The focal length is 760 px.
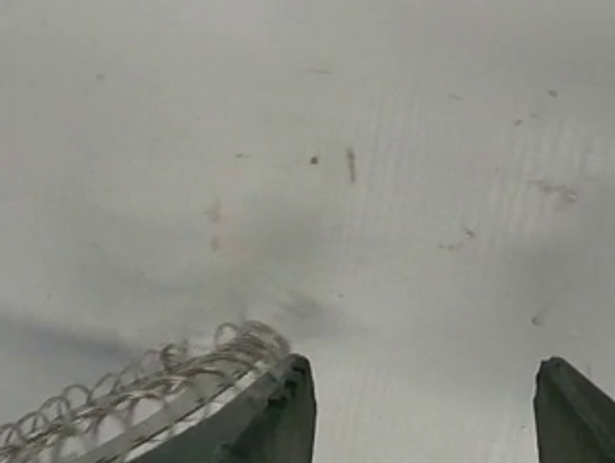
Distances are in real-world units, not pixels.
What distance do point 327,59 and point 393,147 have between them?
0.045 m

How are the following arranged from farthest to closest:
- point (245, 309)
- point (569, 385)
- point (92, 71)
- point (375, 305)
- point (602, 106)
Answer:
1. point (92, 71)
2. point (245, 309)
3. point (375, 305)
4. point (602, 106)
5. point (569, 385)

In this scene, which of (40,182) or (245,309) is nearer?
(245,309)

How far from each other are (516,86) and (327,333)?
0.128m

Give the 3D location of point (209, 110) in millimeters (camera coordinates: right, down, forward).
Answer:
(-40, -51, 341)

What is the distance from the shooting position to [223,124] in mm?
339

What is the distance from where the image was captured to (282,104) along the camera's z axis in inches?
12.86

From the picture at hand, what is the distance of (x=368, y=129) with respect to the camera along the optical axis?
312 millimetres

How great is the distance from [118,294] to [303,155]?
11.4 cm

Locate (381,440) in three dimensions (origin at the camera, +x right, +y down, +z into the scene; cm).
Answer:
(3.2, 8.9, 32.0)

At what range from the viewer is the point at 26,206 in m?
0.387

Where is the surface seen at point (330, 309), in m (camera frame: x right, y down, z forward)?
(0.011, 0.033, 0.325)

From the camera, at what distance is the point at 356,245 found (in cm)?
31.8

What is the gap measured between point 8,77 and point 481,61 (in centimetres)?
22.4

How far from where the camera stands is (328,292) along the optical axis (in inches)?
12.78

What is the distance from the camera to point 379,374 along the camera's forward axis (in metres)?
0.318

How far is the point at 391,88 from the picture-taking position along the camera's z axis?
0.306m

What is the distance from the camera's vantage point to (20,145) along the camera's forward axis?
0.385 metres

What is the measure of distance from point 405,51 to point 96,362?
20.6 cm

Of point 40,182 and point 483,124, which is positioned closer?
point 483,124

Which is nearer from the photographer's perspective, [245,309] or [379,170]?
[379,170]

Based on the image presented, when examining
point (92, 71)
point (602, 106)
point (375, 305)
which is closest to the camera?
point (602, 106)

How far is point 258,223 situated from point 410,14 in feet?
0.353
